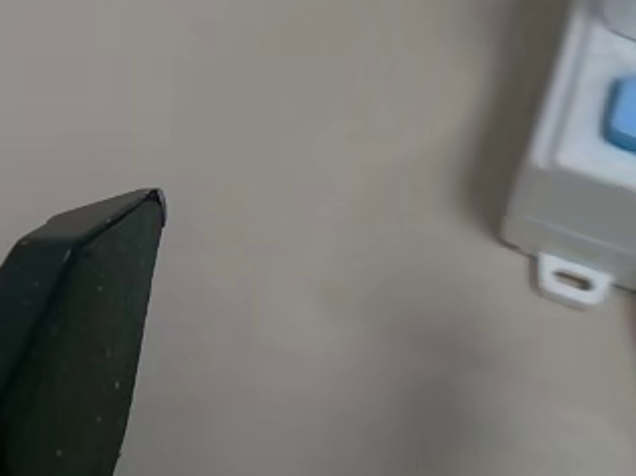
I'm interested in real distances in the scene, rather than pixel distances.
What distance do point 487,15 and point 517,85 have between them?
0.027 meters

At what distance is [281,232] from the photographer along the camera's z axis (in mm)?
183

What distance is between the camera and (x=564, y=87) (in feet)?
0.550

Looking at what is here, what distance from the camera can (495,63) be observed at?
21.1 cm

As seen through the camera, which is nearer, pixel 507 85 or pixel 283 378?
pixel 283 378

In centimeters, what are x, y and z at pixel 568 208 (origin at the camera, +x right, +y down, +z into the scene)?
(5.3, -0.6, 16.5)

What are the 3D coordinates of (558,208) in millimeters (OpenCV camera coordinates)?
(51, -6, 166)

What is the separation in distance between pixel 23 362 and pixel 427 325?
117mm

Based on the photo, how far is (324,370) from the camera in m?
0.166

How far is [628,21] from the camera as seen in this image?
170mm

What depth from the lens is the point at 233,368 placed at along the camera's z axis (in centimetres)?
16.3

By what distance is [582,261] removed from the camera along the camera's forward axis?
177mm

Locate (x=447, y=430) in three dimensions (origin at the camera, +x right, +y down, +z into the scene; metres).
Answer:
(0.026, 0.038, 0.162)

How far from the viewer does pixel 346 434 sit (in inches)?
6.26

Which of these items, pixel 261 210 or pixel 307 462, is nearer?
pixel 307 462

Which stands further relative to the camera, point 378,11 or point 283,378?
point 378,11

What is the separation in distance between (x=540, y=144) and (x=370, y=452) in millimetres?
70

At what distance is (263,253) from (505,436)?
6.4 centimetres

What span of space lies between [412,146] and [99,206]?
109 mm

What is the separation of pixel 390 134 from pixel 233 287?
0.057 meters

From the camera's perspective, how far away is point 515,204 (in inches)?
6.77
